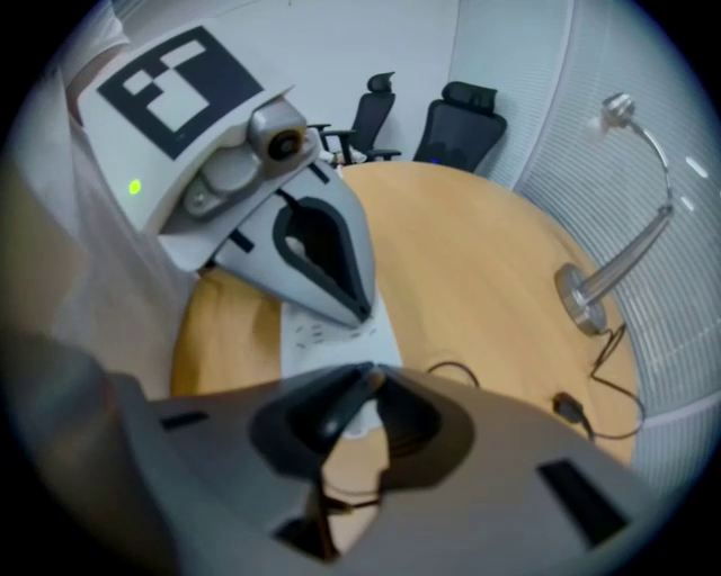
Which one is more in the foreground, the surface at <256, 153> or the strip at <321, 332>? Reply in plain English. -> For the surface at <256, 153> versus the strip at <321, 332>, closer to the camera is the surface at <256, 153>.
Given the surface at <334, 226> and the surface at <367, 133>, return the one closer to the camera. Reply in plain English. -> Comparing the surface at <334, 226> with the surface at <367, 133>, the nearer to the camera is the surface at <334, 226>.
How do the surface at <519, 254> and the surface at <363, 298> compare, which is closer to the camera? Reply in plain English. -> Of the surface at <519, 254> and the surface at <363, 298>, the lower depth value goes to the surface at <363, 298>.
